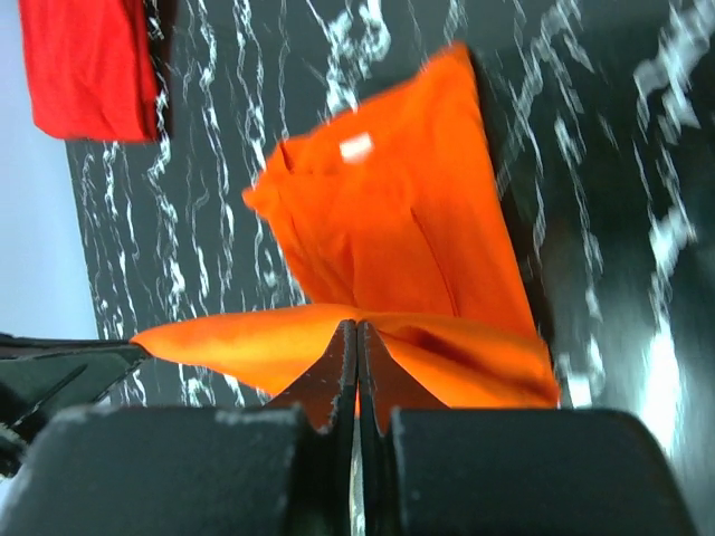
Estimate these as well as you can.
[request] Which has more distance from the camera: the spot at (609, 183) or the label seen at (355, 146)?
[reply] The label seen at (355, 146) lies farther out.
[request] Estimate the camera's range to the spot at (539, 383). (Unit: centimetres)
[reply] Approximately 26.7 cm.
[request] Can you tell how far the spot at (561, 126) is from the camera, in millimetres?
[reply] I'd say 261 mm.
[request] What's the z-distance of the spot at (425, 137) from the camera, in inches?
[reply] 11.9 in, roughly.
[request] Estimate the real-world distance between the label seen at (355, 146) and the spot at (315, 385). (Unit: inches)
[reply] Just about 10.9 in.
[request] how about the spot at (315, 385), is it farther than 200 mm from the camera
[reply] No.
